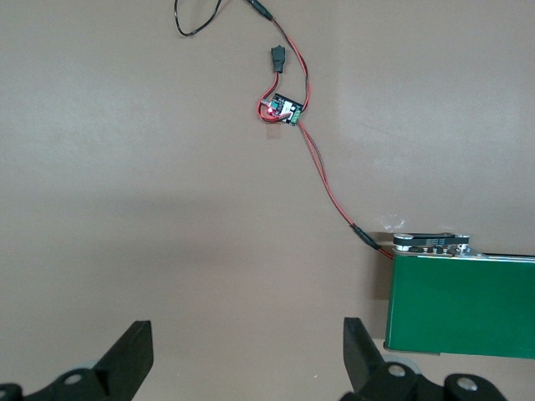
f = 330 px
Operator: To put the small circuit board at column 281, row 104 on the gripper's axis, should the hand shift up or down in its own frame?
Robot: Up.
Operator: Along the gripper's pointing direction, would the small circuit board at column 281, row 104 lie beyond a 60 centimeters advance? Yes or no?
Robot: No.
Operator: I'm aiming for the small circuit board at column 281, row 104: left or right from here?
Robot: Right.
